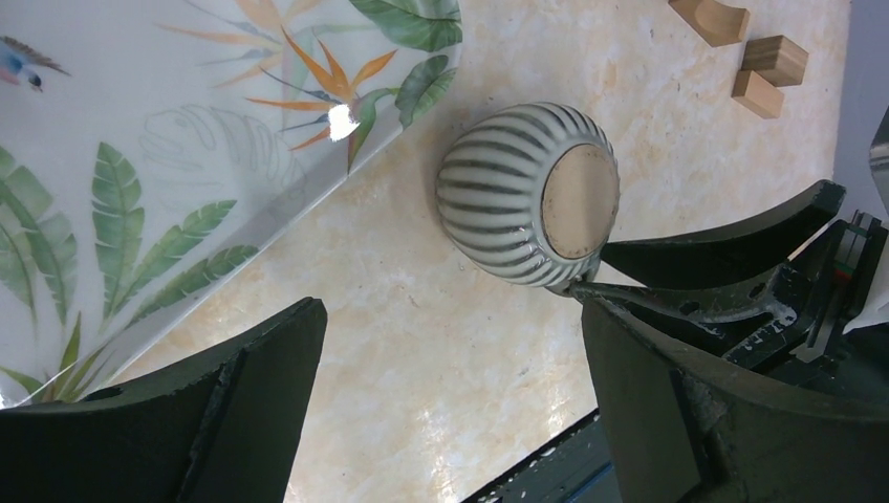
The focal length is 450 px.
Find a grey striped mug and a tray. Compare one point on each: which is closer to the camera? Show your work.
Grey striped mug: pixel (526, 183), depth ≈ 21.6 cm
Tray: pixel (198, 112), depth ≈ 19.6 cm
Compare the depths: 19.6 < 21.6
Closer to the camera: tray
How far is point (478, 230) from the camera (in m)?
0.233
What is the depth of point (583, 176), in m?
0.227
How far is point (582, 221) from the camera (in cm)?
23.3
